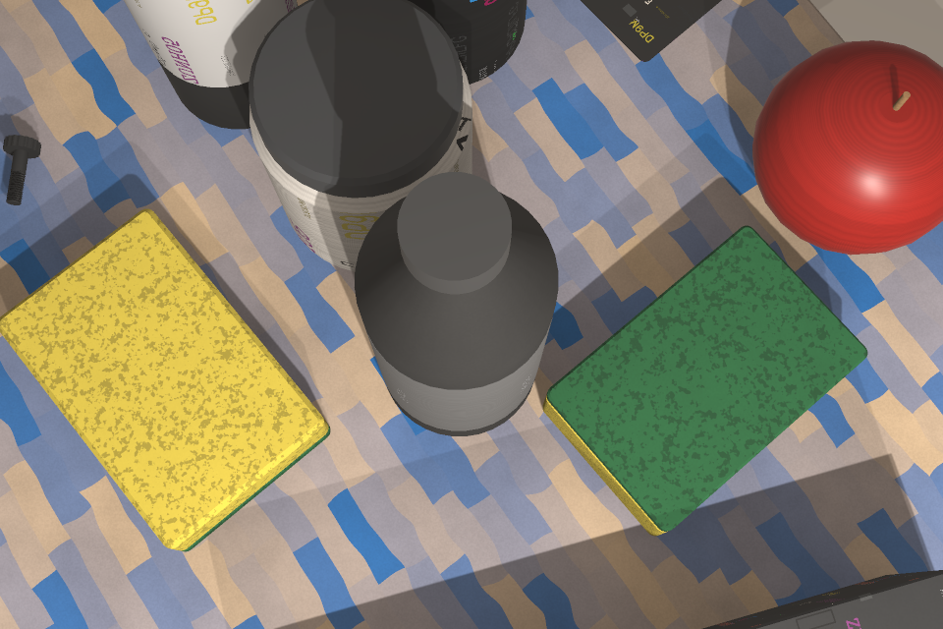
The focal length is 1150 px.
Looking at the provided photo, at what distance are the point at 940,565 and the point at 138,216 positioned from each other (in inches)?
13.24

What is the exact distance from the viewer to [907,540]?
1.449 ft

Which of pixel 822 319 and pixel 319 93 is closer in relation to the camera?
pixel 319 93

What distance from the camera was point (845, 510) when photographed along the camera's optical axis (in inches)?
17.50

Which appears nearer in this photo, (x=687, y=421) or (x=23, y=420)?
(x=687, y=421)

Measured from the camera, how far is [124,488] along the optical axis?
1.386 ft

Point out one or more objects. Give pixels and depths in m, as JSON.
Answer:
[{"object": "sponge", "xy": [163, 380], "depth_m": 0.432}, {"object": "bolt", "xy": [19, 163], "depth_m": 0.469}]

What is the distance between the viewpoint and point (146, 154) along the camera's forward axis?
48.1cm

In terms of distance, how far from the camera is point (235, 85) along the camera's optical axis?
0.446 m

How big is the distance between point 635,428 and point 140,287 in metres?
0.194

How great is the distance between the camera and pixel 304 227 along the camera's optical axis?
17.03 inches

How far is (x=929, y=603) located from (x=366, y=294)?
20.9cm

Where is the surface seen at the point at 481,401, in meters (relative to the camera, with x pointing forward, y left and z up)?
(0.381, -0.003, -0.029)

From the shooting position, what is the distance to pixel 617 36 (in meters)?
0.494

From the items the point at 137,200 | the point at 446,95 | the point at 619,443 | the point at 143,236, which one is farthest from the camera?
the point at 137,200

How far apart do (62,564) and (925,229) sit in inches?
13.70

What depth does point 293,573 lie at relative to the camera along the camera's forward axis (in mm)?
438

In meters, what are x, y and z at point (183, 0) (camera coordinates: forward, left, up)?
(0.382, 0.096, 0.104)
